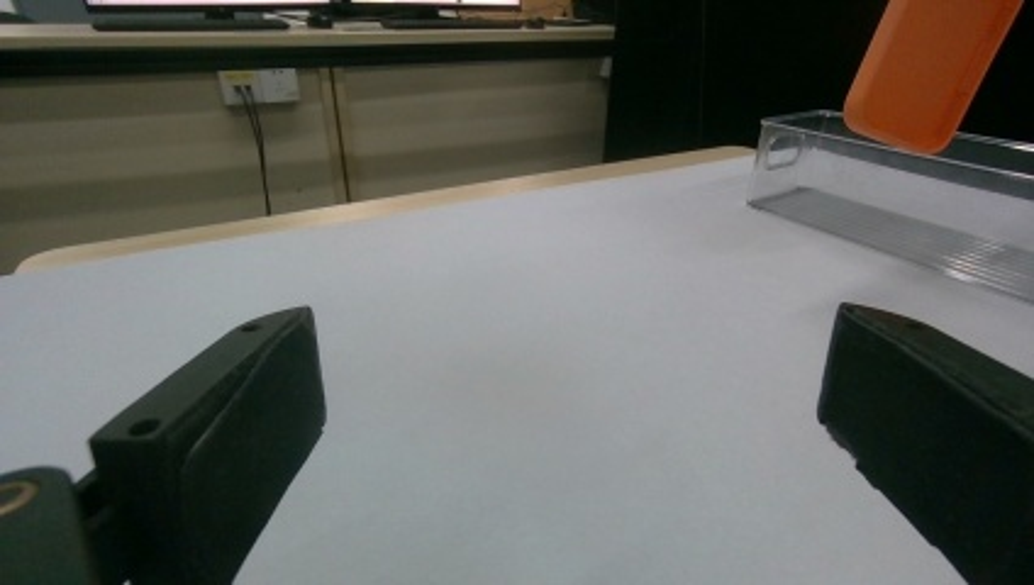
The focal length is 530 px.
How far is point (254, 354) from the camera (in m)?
0.07
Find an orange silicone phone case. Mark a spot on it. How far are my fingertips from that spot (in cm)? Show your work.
Where the fingertips would meet: at (563, 328), depth ≈ 11.4 cm
Orange silicone phone case: at (937, 37), depth ≈ 29.7 cm
Forward = object depth − fingertip depth = 29.7 − 11.4 = 18.3 cm
Right of the fingertips ≈ 22.8 cm
Down from the fingertips ≈ -15.2 cm
Total distance = √(forward² + right² + down²) = √(18.3² + 22.8² + (-15.2)²) = 33.0 cm
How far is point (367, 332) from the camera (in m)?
0.28
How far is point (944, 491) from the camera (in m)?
0.07
